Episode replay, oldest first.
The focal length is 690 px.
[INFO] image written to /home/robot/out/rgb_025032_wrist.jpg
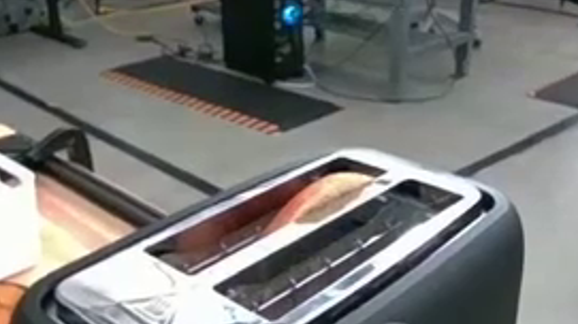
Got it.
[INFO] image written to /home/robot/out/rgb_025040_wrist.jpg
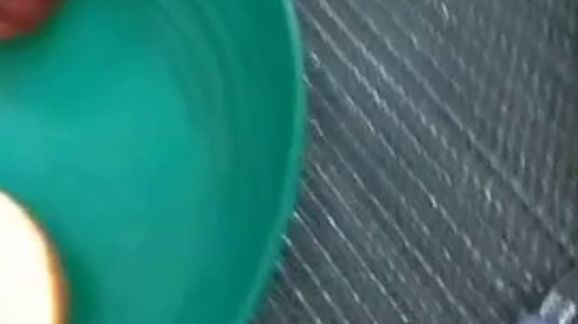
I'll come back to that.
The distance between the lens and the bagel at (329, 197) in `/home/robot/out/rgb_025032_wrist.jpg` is one foot.
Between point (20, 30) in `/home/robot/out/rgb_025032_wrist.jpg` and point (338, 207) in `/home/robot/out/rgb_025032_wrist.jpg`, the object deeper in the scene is point (20, 30) in `/home/robot/out/rgb_025032_wrist.jpg`.
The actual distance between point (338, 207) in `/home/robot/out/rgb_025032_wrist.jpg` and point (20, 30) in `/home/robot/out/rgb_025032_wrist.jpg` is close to sixteen feet.
